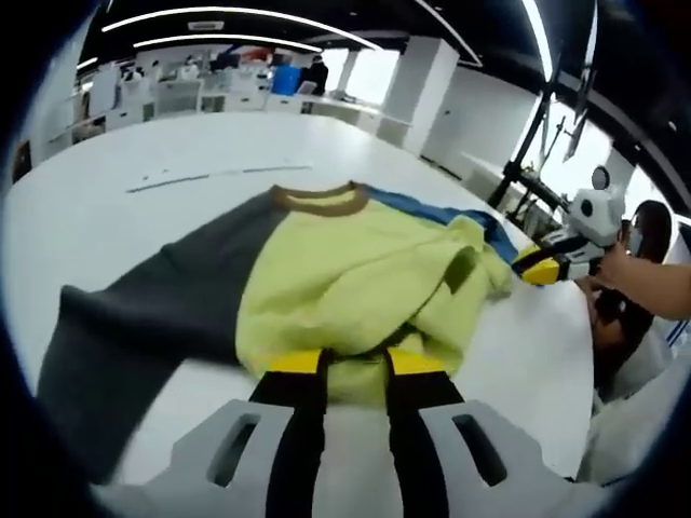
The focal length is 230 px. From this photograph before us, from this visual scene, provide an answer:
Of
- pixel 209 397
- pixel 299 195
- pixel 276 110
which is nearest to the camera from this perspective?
pixel 209 397

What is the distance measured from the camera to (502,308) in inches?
8.53

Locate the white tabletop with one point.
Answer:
(161, 151)

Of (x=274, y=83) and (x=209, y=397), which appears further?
(x=274, y=83)

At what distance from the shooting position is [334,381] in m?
0.107

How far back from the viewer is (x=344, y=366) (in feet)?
0.378

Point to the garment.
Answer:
(346, 281)

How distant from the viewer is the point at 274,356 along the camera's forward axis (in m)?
0.108

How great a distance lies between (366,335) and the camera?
0.392 ft

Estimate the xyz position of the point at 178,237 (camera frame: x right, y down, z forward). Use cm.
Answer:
(-15.6, -1.5, 15.9)

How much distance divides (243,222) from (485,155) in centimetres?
482.4

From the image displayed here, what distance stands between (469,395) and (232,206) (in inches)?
10.86

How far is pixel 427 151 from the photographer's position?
180.14 inches

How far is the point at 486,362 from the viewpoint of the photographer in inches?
6.11

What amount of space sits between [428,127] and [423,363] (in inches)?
186.48

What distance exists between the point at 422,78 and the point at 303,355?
14.713ft

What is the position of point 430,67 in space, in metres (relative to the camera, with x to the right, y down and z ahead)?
(1.311, -3.251, 2.838)

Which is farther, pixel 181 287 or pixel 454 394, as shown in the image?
pixel 181 287

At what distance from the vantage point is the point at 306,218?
0.228 m
